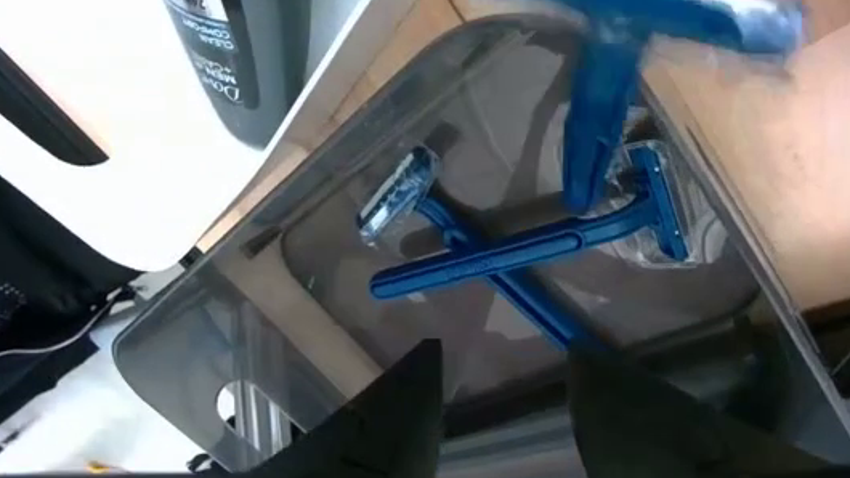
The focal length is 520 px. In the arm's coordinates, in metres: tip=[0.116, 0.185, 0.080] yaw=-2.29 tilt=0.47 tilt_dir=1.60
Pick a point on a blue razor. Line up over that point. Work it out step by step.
Blue razor: pixel (573, 234)
Going straight down, the gripper lands at: (575, 214)
Gap right in the image ≈ 0.000 m
Gap up in the image ≈ -0.005 m
Image right, in the arm's axes = (cos(yaw), sin(yaw)) = (cos(-2.29), sin(-2.29)) = (-0.659, -0.752)
Image up, in the arm's axes = (-sin(yaw), cos(yaw)) = (0.752, -0.659)
Move = gap right × image right + gap up × image up = 0.000 × (-0.659, -0.752) + (-0.005) × (0.752, -0.659) = (-0.004, 0.003) m
Target = tip + move = (0.116, 0.185) + (-0.004, 0.003) = (0.112, 0.188) m
Distance to move = √((-0.004)² + 0.003²) = 0.005 m
Lined up to begin with (within 0.02 m)? 0.005 < 0.02, so yes
